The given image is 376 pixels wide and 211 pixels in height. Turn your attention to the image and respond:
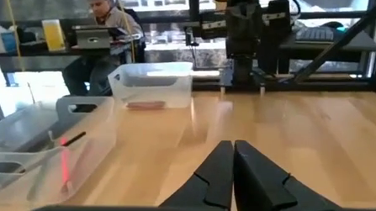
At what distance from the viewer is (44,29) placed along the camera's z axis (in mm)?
2239

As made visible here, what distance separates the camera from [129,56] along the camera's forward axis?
9.026ft

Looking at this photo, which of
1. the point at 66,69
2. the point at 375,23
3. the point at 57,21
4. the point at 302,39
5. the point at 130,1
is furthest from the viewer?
the point at 130,1

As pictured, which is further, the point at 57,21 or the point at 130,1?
the point at 130,1

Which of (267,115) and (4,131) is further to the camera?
(267,115)

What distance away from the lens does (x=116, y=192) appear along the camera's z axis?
1.272 ft

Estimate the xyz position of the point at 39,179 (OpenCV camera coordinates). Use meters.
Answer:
(-0.186, 0.094, 0.358)

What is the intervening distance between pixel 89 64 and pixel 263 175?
2910mm

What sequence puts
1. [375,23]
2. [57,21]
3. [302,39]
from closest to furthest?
[375,23] → [302,39] → [57,21]

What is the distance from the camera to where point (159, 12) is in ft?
10.439

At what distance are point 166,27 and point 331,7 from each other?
2074 mm

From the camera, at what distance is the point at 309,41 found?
1053mm

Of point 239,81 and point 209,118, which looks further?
point 239,81

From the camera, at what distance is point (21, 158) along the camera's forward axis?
345mm

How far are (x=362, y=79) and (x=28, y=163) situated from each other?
31.54 inches

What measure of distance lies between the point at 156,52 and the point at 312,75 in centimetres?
257.2

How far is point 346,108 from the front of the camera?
23.91 inches

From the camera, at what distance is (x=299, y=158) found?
430 millimetres

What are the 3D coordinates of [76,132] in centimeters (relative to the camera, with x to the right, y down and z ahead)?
(-21.9, 5.3, 55.3)

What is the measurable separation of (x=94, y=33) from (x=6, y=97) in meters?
1.764

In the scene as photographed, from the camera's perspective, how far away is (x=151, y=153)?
1.569 ft

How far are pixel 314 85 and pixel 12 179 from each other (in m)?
0.697

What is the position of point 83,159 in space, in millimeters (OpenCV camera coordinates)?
(-150, 78, 406)
